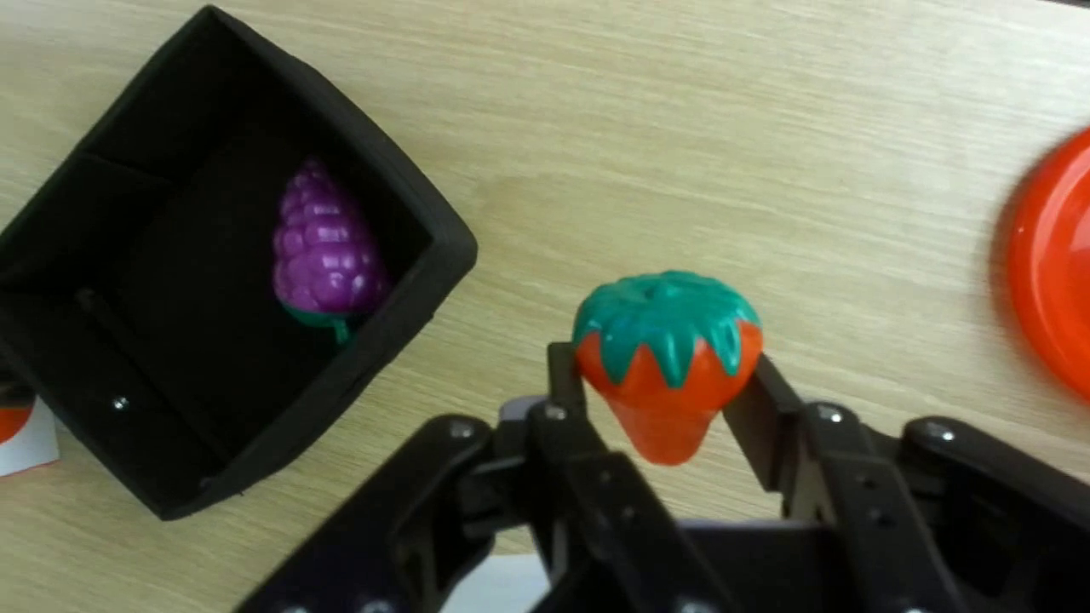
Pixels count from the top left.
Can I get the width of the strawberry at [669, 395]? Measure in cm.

Roughly 4.2 cm.

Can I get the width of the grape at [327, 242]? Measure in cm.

Roughly 4.3 cm.

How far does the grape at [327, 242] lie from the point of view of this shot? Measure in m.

0.258 m from the camera.

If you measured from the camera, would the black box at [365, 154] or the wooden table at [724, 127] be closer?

The black box is in front.

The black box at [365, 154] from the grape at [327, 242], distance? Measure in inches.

I'd say 1.7 in.

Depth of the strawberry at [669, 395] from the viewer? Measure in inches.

5.6 in from the camera.

